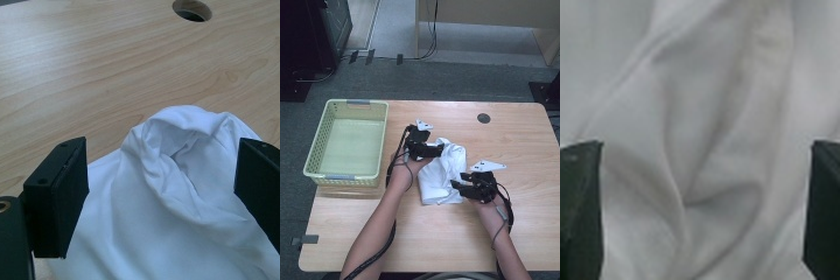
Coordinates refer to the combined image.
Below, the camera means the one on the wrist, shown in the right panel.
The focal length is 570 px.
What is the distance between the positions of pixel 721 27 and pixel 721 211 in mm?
37

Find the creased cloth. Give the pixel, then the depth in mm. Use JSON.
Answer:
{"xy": [760, 9], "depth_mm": 132}

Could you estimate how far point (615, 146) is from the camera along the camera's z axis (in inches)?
4.35

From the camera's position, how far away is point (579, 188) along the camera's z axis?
3.18 inches

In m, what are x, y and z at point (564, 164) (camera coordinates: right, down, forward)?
(-0.022, 0.004, 0.089)

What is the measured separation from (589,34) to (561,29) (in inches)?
0.45

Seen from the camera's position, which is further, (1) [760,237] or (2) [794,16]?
(2) [794,16]

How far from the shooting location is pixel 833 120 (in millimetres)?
138

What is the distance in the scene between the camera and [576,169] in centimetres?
8.7

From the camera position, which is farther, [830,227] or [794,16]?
[794,16]

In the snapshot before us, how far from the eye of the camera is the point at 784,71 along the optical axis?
0.14 metres

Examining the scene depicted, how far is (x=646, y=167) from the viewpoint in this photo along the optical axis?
108 mm

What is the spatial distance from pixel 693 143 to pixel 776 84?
0.103ft

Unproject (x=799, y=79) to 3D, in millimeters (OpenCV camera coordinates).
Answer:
(25, -15, 144)

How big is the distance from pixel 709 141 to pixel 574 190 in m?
0.04

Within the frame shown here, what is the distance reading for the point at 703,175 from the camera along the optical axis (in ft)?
0.38

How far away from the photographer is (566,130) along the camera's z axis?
5.82 inches
